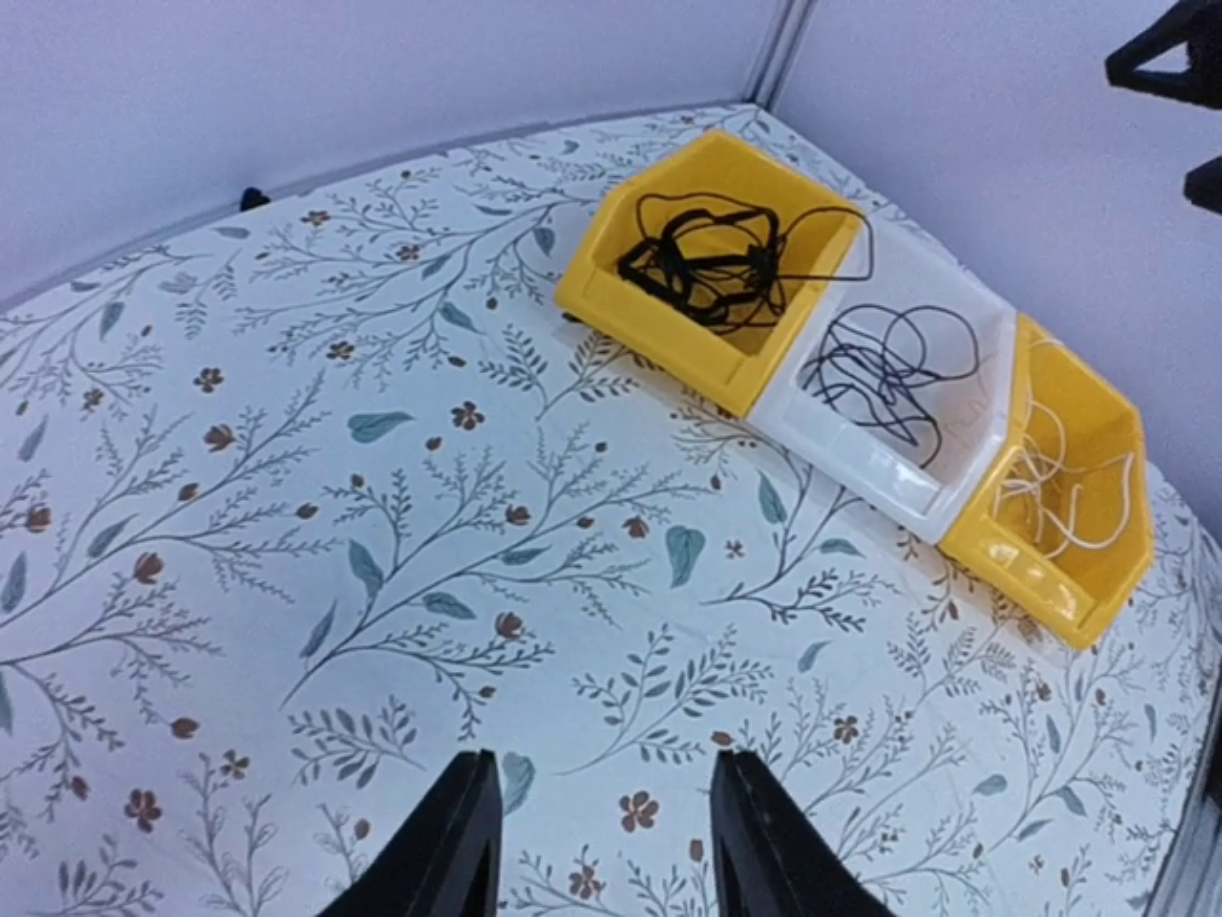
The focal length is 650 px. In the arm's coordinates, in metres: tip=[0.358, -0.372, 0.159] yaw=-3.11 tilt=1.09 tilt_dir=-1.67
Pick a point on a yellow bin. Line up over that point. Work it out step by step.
Yellow bin: pixel (1075, 591)
Where the gripper would land: (509, 826)
Offset right in the image ≈ 0.289 m
Offset up in the image ≈ 0.092 m
Image right, in the arm's axes = (cos(yaw), sin(yaw)) = (cos(-3.11), sin(-3.11)) = (-1.000, -0.032)
Image up, in the arm's axes = (-sin(yaw), cos(yaw)) = (0.032, -1.000)
Move = offset right × image right + offset up × image up = 0.289 × (-1.000, -0.032) + 0.092 × (0.032, -1.000) = (-0.286, -0.101) m
New position = tip + move = (0.358, -0.372) + (-0.286, -0.101) = (0.072, -0.473) m
Length of the move = √((-0.286)² + (-0.101)²) = 0.303 m
Lined up before the move (within 0.02 m)? 0.303 ≥ 0.02, so no
